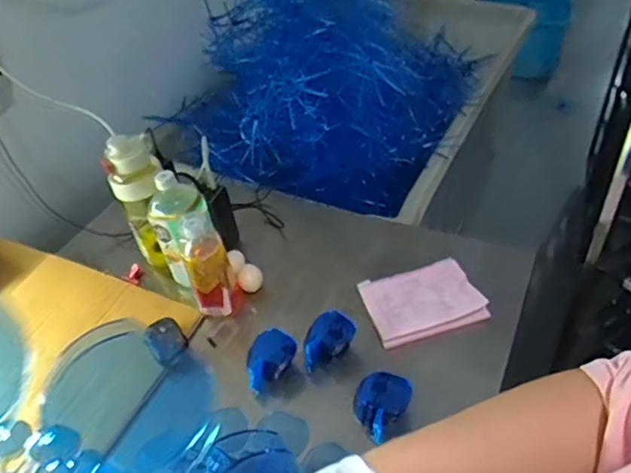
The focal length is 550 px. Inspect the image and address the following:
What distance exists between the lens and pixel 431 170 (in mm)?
1349

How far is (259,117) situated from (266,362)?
64.8cm

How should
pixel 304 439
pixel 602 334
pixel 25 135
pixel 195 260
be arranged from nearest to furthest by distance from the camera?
pixel 304 439 → pixel 195 260 → pixel 602 334 → pixel 25 135

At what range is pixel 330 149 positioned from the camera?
129.6 centimetres

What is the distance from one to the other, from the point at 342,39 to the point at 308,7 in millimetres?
110

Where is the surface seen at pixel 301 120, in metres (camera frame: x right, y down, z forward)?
(-0.032, -0.266, 1.269)

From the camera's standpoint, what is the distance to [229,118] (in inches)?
53.31

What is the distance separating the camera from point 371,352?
846 mm

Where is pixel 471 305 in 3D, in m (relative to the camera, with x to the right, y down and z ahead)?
(0.246, 0.108, 0.868)

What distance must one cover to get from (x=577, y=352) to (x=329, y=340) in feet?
1.46

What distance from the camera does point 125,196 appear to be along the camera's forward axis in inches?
35.71

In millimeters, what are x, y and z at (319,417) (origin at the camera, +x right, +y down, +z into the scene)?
(6, 269, 819)

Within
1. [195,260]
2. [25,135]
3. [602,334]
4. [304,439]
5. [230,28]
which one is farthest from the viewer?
[230,28]

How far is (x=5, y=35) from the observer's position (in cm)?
138.9

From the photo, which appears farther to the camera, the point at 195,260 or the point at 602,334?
the point at 602,334

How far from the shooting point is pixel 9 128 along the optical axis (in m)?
1.15

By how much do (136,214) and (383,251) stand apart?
0.44 m

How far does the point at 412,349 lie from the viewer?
0.84 metres

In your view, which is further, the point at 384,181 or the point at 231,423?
the point at 384,181

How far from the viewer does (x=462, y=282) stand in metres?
0.92

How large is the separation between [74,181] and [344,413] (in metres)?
0.83

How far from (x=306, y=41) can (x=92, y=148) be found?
20.92 inches

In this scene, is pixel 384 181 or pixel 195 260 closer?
pixel 195 260
